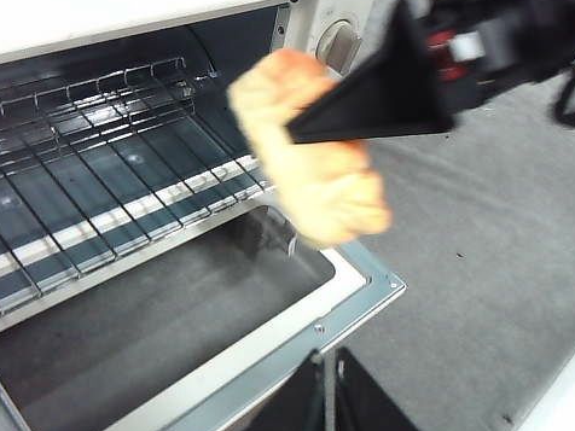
| camera range to the spot at 340,318 (cm) | 38.9 |
| depth at the spot at 135,337 (cm) | 39.7 |
| measured depth of the spot at 89,23 (cm) | 27.3 |
